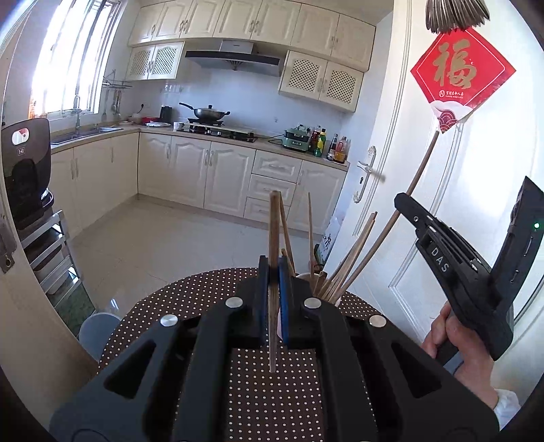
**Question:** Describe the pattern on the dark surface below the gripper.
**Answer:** It is covered with small, light dots on a dark background.

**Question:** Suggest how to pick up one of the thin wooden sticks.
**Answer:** Grip it gently and lift it straight out.

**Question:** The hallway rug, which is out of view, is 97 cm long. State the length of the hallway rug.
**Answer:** The hallway rug is 97 cm long.

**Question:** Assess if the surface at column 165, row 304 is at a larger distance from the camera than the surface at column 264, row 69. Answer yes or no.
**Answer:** no

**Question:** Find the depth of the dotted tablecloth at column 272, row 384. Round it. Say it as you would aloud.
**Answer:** twenty-three centimetres

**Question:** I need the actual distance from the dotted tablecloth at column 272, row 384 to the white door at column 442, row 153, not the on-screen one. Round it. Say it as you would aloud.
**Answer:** sixty-three centimetres

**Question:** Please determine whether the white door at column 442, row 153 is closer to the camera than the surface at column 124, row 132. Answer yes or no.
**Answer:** yes

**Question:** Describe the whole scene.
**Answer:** A black gripper reaches over a dark surface in front of a group of thin wooden sticks standing upright. Behind it is a bright kitchen with pale cabinets, a stove under a range hood, and a window on the left. A red diamond-shaped decoration hangs on the right.

